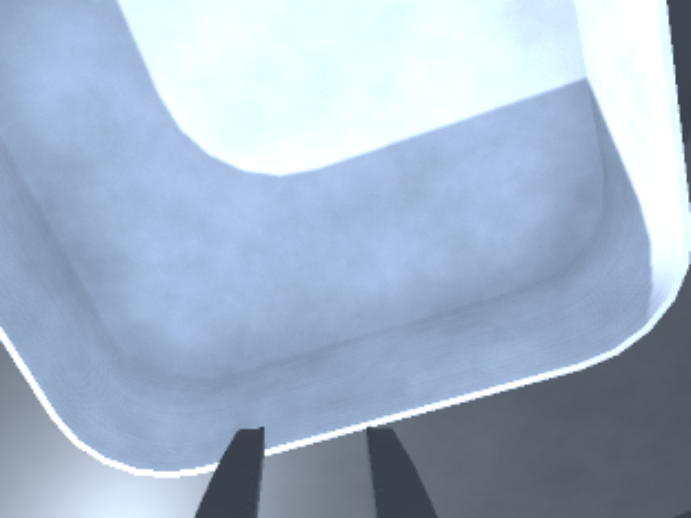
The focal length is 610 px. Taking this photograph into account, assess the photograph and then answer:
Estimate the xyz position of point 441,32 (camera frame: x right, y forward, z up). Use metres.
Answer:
(0.048, 0.315, 0.116)

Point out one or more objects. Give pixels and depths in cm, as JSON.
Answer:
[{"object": "bin", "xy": [305, 103], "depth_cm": 32.6}]

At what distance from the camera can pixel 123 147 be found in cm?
33.2

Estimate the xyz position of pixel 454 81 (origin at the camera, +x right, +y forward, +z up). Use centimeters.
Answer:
(5.7, 32.5, 9.3)

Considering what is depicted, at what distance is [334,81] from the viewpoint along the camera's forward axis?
32.2 cm

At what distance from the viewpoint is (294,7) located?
1.007ft

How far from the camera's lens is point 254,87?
32.2 centimetres

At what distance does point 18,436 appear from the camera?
41.2cm

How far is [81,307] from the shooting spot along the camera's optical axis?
354 mm

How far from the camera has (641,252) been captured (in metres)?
0.312

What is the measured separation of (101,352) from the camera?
0.360m
